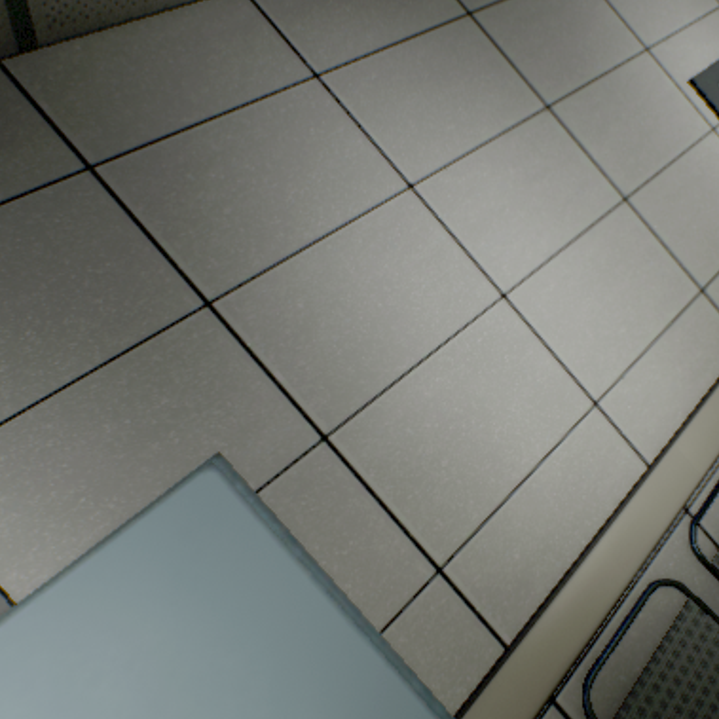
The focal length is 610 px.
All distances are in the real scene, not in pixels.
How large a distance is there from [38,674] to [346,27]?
2.17 meters

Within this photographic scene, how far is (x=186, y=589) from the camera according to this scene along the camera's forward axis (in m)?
1.29

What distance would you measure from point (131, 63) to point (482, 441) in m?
1.54

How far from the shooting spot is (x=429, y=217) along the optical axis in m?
2.09

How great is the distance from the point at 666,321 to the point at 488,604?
4.32 feet

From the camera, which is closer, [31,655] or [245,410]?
[31,655]

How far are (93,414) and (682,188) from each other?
242 cm

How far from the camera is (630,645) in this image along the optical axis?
5.52 feet

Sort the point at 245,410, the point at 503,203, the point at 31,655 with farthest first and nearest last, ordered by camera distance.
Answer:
the point at 503,203
the point at 245,410
the point at 31,655

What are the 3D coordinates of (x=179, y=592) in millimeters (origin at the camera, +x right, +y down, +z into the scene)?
(-363, 487, 1283)

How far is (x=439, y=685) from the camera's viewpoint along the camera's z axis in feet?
4.97

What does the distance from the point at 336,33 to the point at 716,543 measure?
2.23 metres

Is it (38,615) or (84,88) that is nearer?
(38,615)

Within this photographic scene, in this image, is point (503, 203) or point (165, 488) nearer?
point (165, 488)

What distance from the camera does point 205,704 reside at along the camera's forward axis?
1220mm

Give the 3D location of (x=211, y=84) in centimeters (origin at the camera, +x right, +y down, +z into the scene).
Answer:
(-44, -84, 206)

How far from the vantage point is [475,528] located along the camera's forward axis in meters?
1.71

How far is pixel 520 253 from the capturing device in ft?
7.04

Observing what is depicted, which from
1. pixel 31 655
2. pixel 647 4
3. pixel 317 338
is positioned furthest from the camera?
pixel 647 4

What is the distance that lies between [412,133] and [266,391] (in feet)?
3.64

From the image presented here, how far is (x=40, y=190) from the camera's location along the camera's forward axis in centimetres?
177

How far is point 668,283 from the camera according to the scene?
2.30 m

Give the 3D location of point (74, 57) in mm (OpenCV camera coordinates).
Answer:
(-789, -848, 1961)
